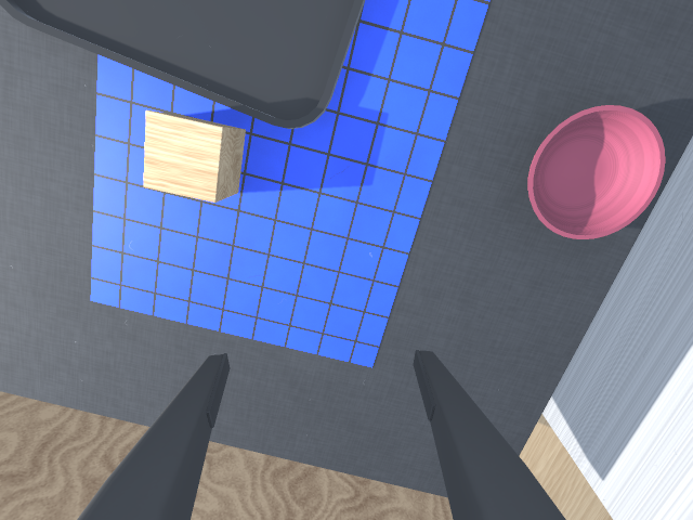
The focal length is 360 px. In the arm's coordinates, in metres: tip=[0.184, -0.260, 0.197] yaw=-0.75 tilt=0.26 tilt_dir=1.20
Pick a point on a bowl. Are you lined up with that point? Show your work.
Bowl: at (596, 172)
Where the gripper would land: (342, 243)
Offset right in the image ~ 0.178 m
Offset up in the image ~ 0.058 m
Image right, in the arm's axes = (cos(yaw), sin(yaw)) = (cos(-0.75), sin(-0.75)) = (0.732, -0.682)
Image up, in the arm's axes = (-sin(yaw), cos(yaw)) = (0.682, 0.732)
Move = offset right * image right + offset up * image up = 0.178 * (0.732, -0.682) + 0.058 * (0.682, 0.732) = (0.170, -0.079) m
Goal = tip + move = (0.184, -0.260) + (0.170, -0.079) = (0.354, -0.339) m
Distance to move = sqrt(0.170**2 + (-0.079)**2) = 0.187 m
Lined up (within 0.02 m)? 0.187 >= 0.02, so no
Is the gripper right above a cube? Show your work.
Cube: at (192, 156)
Where the gripper would land: (342, 243)
Offset right in the image ~ -0.090 m
Offset up in the image ~ 0.065 m
Image right, in the arm's axes = (cos(yaw), sin(yaw)) = (cos(-0.75), sin(-0.75)) = (0.732, -0.682)
Image up, in the arm's axes = (-sin(yaw), cos(yaw)) = (0.682, 0.732)
Move = offset right * image right + offset up * image up = -0.090 * (0.732, -0.682) + 0.065 * (0.682, 0.732) = (-0.022, 0.109) m
Goal = tip + move = (0.184, -0.260) + (-0.022, 0.109) = (0.162, -0.151) m
Distance to move = sqrt((-0.022)**2 + 0.109**2) = 0.111 m
Lined up (within 0.02 m)? 0.111 >= 0.02, so no
